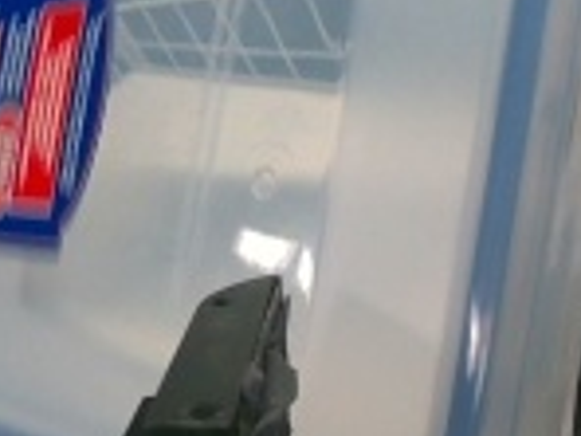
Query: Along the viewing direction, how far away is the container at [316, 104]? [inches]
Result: 4.9 inches
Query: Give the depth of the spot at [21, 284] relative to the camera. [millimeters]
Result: 189 millimeters
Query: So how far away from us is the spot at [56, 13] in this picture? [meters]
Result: 0.189 meters
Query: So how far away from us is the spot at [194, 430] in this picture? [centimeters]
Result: 6.9 centimeters
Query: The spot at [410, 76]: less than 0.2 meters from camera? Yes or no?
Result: yes
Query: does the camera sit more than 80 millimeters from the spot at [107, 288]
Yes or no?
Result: yes
